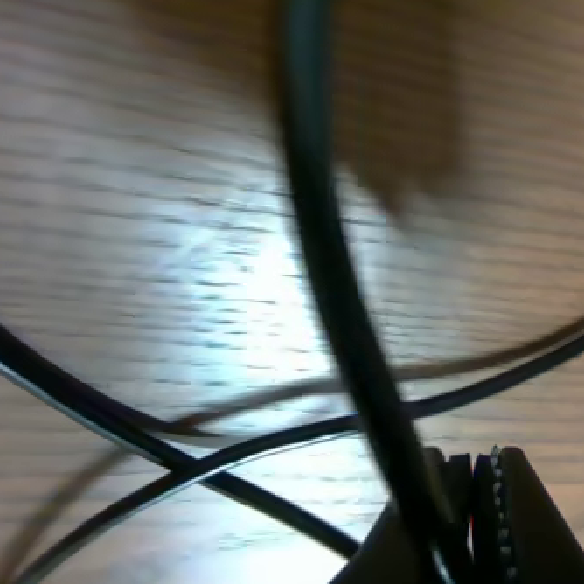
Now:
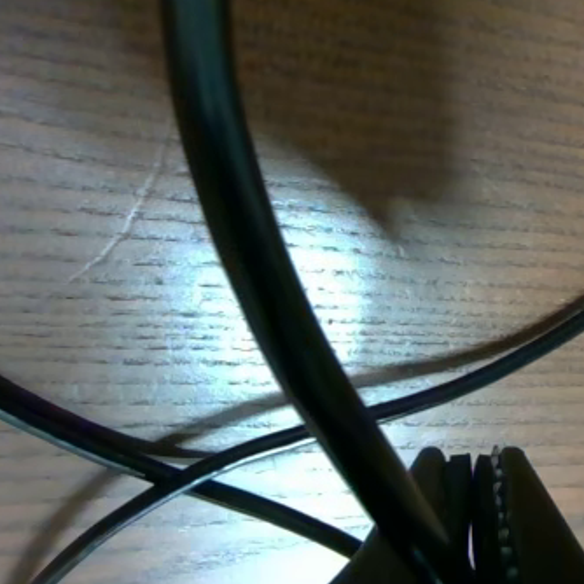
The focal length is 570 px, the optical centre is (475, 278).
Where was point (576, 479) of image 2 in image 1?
out of view
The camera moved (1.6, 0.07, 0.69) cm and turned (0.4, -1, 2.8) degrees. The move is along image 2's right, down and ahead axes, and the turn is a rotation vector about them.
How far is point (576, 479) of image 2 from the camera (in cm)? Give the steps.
Match in image 1: out of view, so can't triangulate
Depth ~ 17.9 cm
